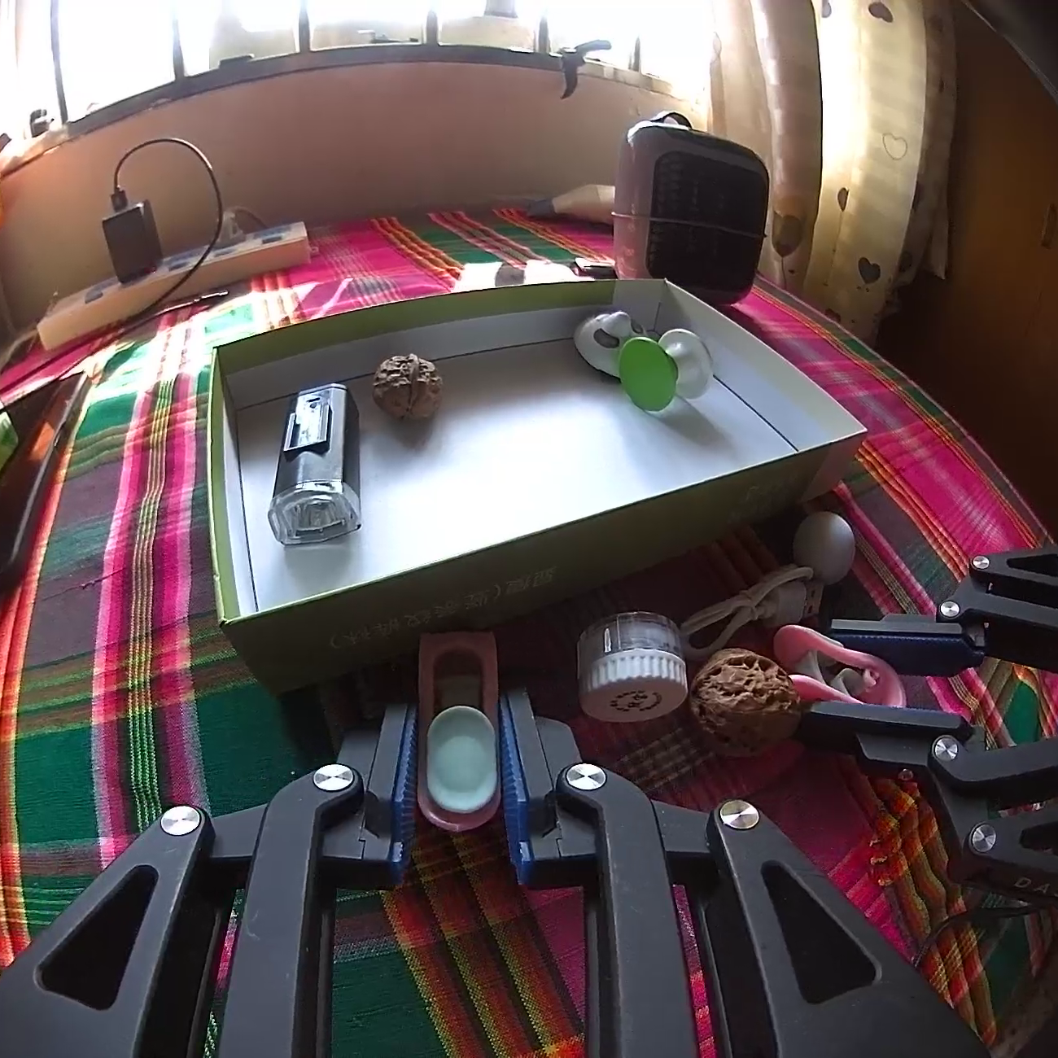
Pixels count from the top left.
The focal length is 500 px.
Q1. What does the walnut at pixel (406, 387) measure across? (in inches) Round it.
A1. 1 inch

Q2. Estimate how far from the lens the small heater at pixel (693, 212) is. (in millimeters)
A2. 245 millimeters

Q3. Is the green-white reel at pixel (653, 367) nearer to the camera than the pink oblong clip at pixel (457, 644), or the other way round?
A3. The pink oblong clip

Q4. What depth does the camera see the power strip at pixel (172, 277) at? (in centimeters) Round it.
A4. 31 centimeters

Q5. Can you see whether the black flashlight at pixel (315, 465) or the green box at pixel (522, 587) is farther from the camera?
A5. The black flashlight

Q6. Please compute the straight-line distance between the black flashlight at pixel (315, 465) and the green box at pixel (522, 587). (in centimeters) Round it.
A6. 7 centimeters

